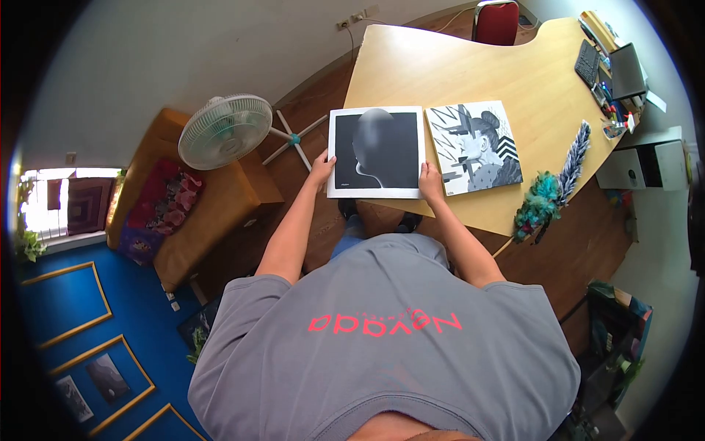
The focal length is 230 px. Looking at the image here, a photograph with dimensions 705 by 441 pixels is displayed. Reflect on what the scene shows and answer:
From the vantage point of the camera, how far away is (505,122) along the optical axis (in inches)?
24.06

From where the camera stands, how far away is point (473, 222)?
2.245ft

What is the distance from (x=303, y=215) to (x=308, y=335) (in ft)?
1.095

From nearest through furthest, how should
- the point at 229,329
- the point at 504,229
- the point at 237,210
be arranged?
the point at 229,329 → the point at 504,229 → the point at 237,210

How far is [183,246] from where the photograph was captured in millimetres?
1186

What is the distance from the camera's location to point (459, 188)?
2.185ft

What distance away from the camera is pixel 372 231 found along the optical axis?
1.365 meters

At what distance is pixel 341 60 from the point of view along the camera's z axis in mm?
1348

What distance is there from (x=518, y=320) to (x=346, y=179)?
57.6 cm

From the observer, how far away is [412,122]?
645 mm

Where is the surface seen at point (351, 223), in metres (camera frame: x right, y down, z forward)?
(-0.060, 0.026, 1.395)

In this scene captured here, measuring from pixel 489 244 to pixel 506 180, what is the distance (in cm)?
97.4

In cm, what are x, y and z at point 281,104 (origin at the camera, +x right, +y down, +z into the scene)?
(-58.5, -83.8, 143.9)

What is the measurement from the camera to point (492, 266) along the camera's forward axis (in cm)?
39.7

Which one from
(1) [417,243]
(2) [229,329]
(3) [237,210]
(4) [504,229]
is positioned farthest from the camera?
(3) [237,210]

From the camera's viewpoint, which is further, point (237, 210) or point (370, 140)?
point (237, 210)

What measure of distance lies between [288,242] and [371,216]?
98.4 cm

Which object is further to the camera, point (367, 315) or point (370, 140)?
point (370, 140)

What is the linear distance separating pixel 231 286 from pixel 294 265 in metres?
0.133

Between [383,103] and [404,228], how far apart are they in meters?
0.842

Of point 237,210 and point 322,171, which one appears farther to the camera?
point 237,210

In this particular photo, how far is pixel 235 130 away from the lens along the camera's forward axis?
0.780 metres

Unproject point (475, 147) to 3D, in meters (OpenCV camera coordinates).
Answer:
(0.374, -0.232, 0.645)
